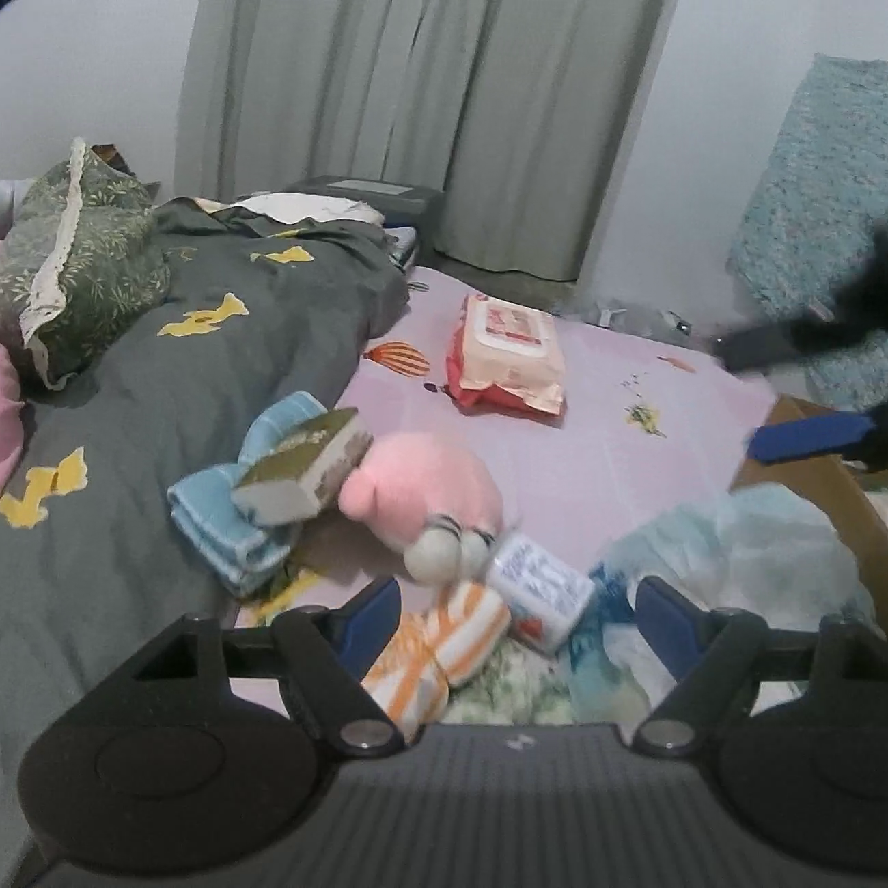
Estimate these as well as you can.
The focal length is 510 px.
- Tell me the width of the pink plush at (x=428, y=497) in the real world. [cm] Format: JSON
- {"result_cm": 9}
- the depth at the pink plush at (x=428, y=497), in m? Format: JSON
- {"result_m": 0.26}
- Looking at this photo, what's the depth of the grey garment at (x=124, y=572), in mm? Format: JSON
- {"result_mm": 199}
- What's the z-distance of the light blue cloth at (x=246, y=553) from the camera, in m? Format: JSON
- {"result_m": 0.23}
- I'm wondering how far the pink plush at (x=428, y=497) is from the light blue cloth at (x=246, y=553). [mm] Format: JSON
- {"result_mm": 99}
